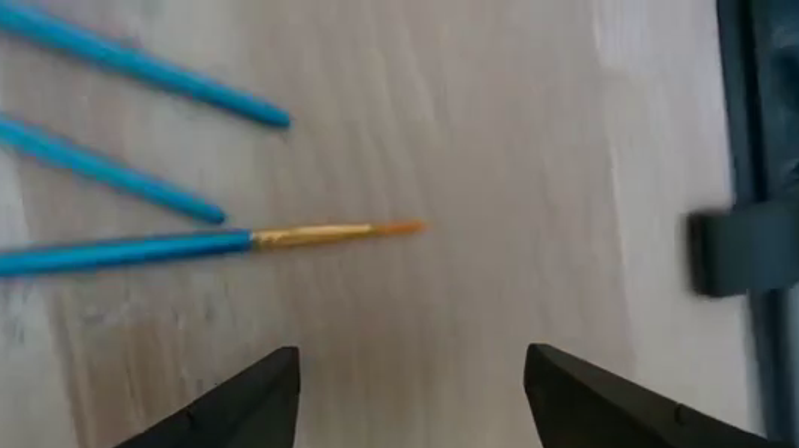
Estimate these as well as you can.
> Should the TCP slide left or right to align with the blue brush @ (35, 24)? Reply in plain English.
To grasp the blue brush @ (35, 24), the jaws have to slide left.
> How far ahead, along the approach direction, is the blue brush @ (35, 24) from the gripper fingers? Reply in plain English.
The forward offset of the blue brush @ (35, 24) from the gripper's fingertips along the approach axis is 0.007 metres.
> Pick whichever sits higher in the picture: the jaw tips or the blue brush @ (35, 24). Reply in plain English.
The blue brush @ (35, 24) is higher in the picture.
